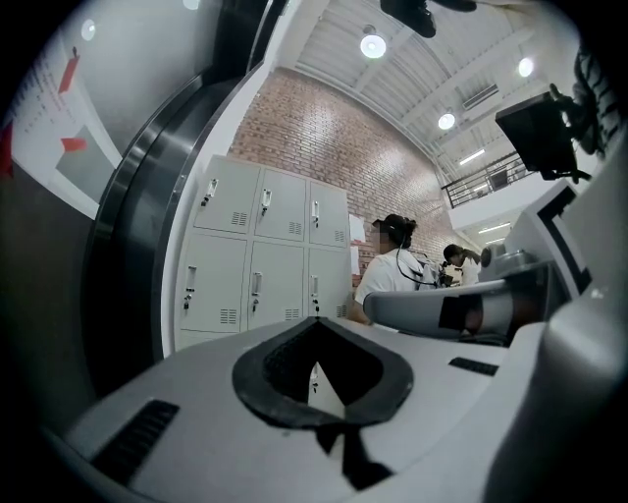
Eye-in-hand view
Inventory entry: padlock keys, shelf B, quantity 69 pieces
### Which is the more distant of the spot at pixel (432, 210) and the spot at pixel (278, 288)?
That would be the spot at pixel (432, 210).

### Length of the straight line joining the spot at pixel (188, 257) and the spot at pixel (278, 288)? Roughly is fine.
That's roughly 42 centimeters.

### From the camera's point of view, is the lockers located at (266, 260) more than 100 centimeters away?
No

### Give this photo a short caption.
Gripper view of a workspace with grey lockers

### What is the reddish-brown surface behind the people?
A brick wall

### Could you tell me how far apart the lockers located at (266, 260) and the spot at pixel (249, 195) really are? Roughly is fine.
That's roughly 34 centimeters.

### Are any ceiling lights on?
Yes, several ceiling lights are on.

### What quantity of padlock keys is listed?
69 pieces

